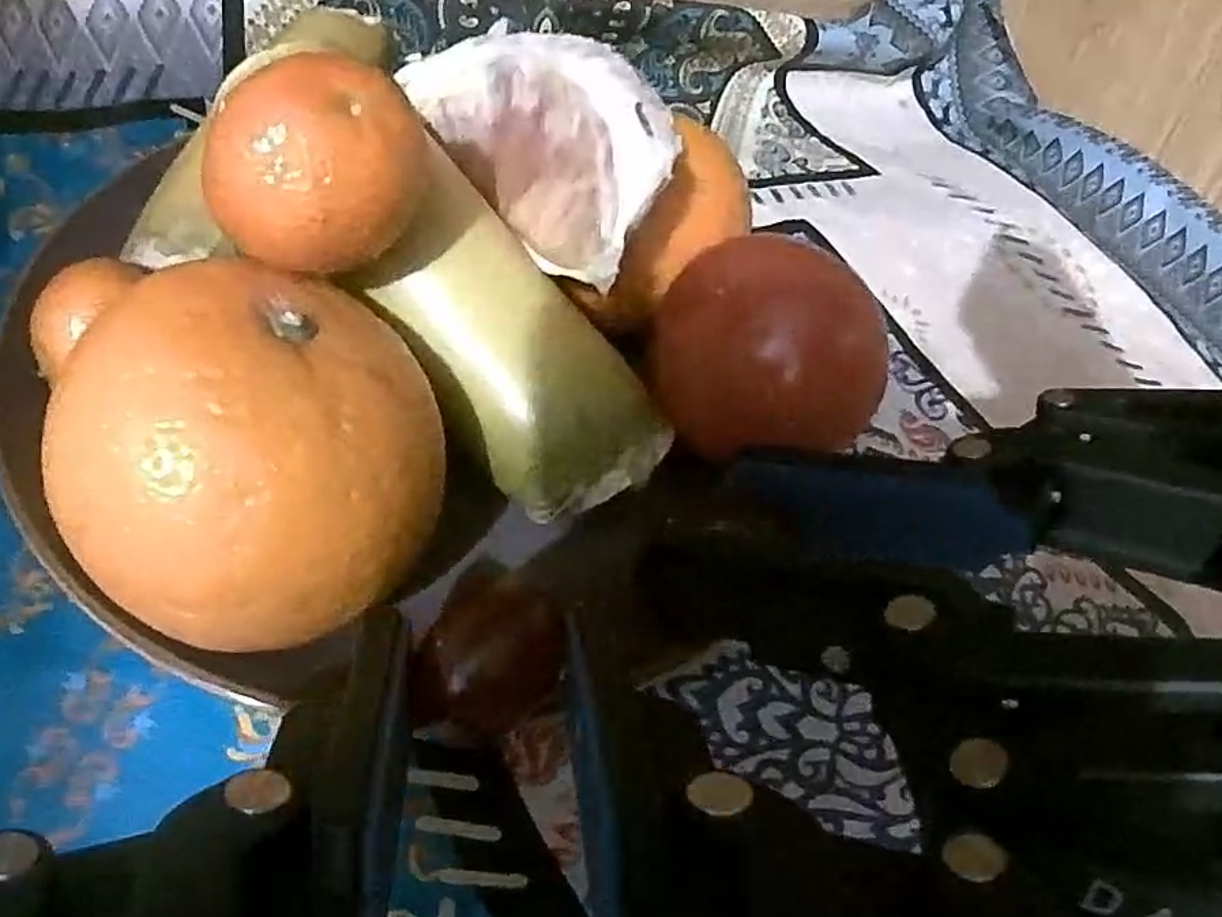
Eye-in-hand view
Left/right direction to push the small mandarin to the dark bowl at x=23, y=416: left.
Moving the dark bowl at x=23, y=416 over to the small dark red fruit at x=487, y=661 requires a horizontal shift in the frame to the right.
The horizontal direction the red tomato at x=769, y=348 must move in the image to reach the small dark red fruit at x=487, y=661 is left.
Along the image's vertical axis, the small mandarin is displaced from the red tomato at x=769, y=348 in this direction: up.
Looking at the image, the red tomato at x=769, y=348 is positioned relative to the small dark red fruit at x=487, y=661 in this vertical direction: up.
